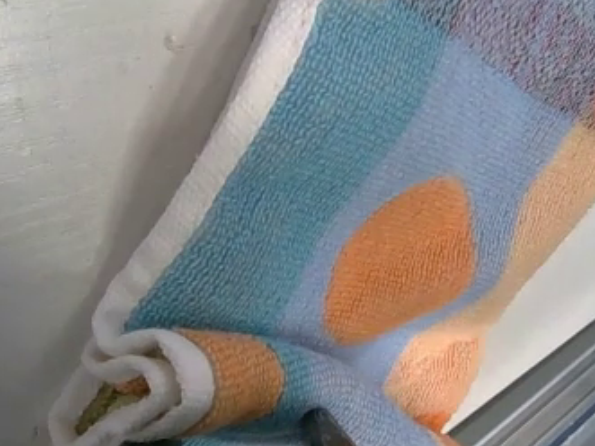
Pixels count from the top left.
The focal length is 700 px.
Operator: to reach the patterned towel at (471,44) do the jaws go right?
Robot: Yep
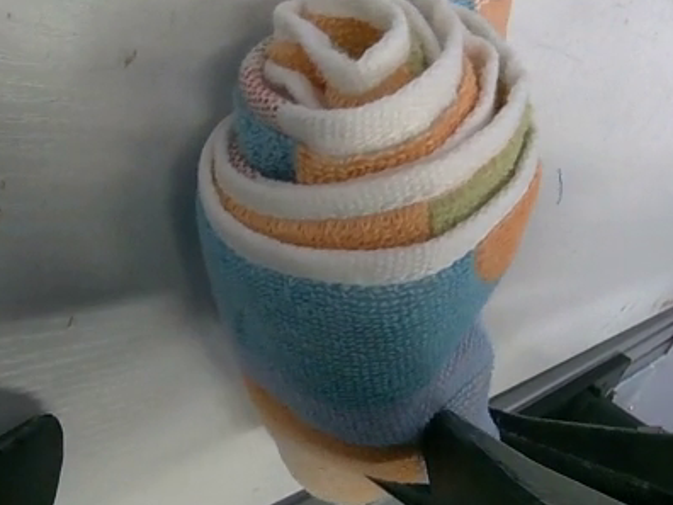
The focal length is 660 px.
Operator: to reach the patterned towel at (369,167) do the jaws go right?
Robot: Yep
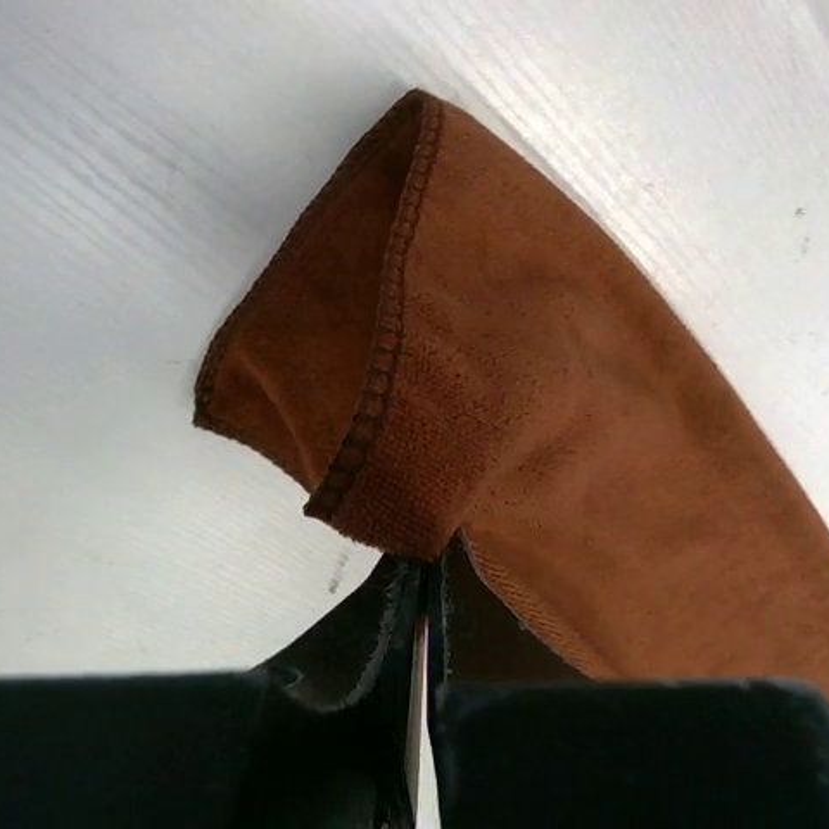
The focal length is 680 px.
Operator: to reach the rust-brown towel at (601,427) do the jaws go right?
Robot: Yep
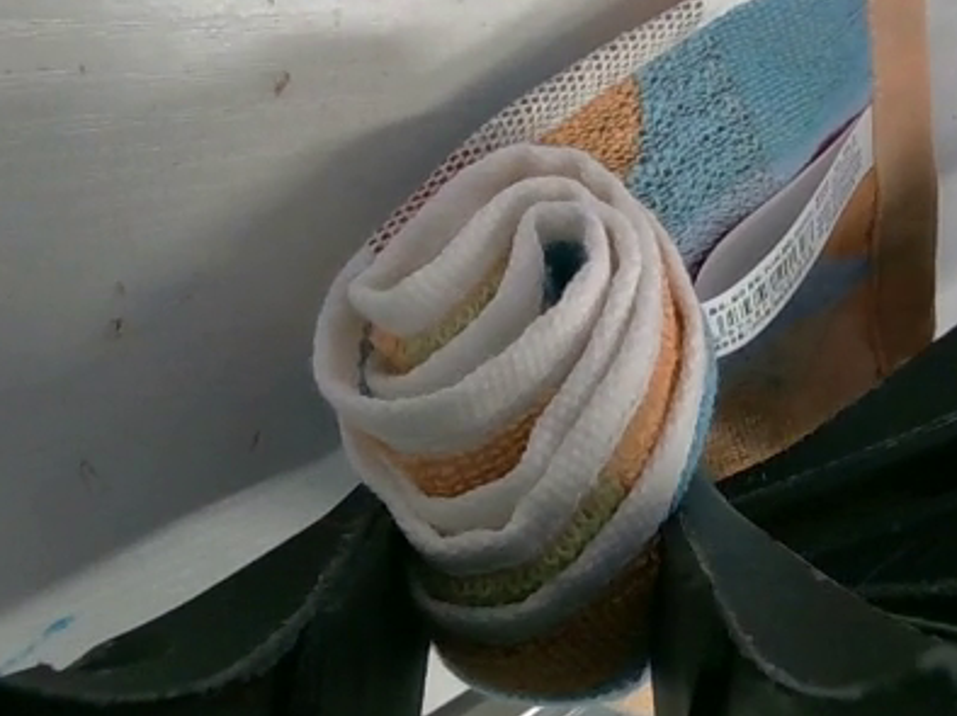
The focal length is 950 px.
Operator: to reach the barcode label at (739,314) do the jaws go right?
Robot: Yep
